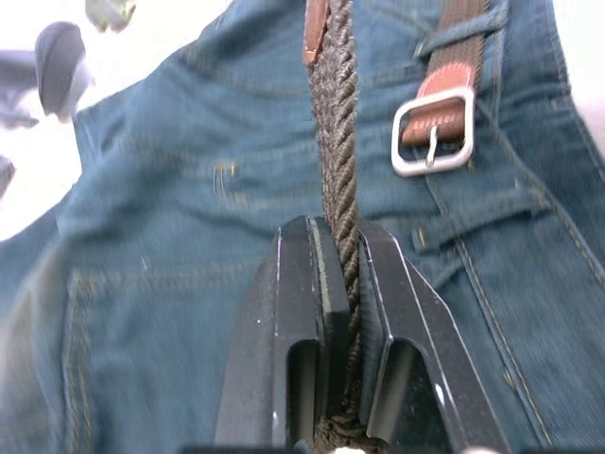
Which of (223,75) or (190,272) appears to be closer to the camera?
(190,272)

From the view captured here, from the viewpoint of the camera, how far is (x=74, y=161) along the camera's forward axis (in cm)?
38.2

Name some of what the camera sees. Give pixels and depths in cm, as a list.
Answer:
- braided belt (340,151): 7.3 cm

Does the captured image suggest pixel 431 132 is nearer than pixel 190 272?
Yes

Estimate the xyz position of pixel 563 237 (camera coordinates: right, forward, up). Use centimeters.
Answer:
(10.6, 14.7, -0.5)

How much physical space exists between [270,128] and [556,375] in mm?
225

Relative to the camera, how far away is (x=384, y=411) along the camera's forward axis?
0.201 ft

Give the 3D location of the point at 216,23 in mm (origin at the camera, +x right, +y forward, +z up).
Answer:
(-79, 353, 193)

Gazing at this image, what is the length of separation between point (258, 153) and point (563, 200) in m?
0.183

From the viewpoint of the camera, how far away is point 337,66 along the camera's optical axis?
0.079 metres

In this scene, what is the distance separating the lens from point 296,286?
64 millimetres

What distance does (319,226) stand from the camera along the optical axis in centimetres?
7.8

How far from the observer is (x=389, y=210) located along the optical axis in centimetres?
18.9

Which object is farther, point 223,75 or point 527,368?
point 223,75

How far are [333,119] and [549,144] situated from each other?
0.140 m

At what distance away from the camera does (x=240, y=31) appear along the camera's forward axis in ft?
1.124

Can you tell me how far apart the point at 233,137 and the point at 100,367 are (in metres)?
0.178

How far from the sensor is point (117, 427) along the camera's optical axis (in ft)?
0.619
